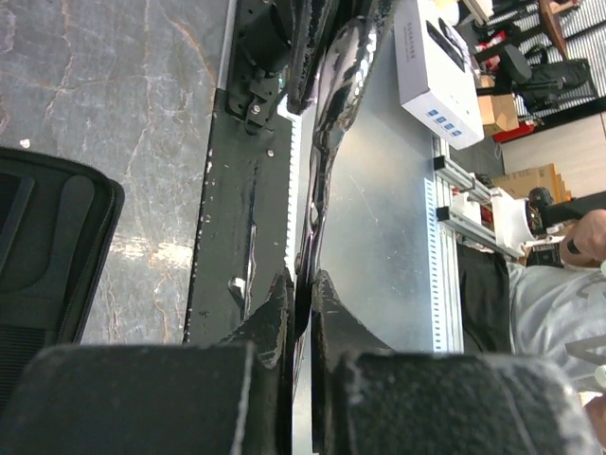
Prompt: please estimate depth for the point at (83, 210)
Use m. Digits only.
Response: 0.274

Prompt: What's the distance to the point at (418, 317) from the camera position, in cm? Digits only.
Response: 63.5

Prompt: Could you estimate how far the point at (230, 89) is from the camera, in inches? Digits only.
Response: 16.7

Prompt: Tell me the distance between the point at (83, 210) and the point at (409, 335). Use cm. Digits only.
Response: 50.7

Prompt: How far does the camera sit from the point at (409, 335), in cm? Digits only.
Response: 60.8

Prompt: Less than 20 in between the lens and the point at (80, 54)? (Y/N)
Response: Y.

